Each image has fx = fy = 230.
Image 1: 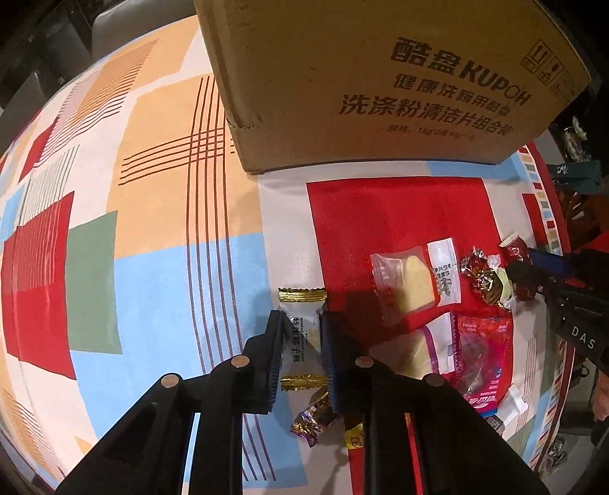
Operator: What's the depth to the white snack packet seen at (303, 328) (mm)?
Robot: 117
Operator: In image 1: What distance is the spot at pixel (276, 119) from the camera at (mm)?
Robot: 94
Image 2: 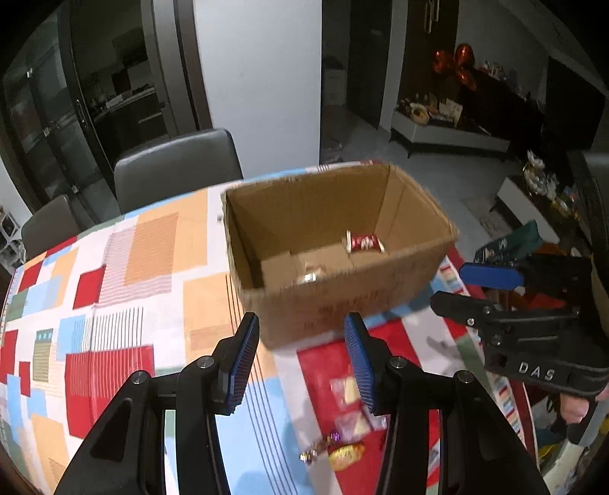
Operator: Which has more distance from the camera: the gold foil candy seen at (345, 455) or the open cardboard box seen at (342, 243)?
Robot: open cardboard box
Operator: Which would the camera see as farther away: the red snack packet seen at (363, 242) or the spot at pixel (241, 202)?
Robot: red snack packet seen at (363, 242)
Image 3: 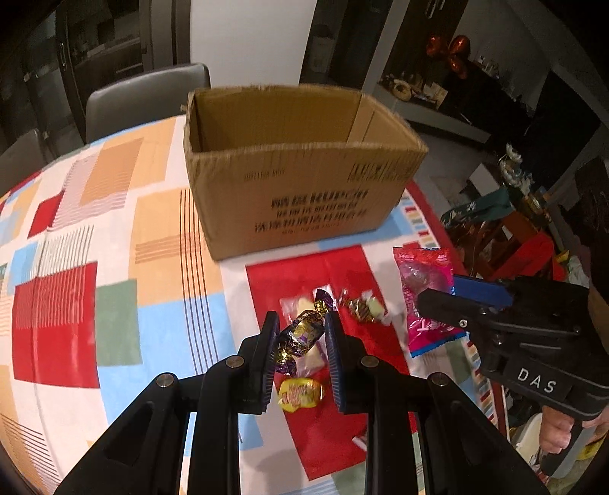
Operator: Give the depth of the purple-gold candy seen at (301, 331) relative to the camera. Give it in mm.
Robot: 120
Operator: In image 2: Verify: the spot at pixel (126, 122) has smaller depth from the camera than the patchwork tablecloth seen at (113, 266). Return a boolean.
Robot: False
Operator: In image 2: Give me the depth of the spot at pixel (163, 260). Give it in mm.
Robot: 389
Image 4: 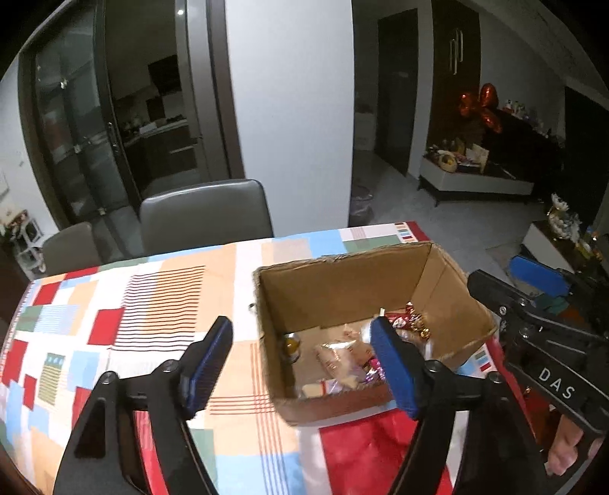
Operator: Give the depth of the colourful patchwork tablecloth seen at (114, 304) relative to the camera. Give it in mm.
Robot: 401
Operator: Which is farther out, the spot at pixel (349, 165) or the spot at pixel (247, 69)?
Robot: spot at pixel (349, 165)
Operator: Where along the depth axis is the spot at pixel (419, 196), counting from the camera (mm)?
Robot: 2142
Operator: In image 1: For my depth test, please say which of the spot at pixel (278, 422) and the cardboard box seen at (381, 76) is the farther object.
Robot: spot at pixel (278, 422)
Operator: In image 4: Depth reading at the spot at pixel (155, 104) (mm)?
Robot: 2384
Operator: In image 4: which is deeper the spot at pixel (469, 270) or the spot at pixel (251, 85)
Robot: spot at pixel (469, 270)
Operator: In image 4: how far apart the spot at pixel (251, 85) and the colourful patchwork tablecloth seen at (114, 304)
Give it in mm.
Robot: 1051
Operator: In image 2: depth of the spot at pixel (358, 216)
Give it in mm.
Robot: 357
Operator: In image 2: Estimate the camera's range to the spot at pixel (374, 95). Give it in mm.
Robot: 2192
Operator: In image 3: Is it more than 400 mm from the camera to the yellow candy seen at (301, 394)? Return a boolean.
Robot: False
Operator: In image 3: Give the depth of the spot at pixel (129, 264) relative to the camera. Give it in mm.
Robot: 248
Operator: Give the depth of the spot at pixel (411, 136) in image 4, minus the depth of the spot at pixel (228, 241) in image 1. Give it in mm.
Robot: 2034
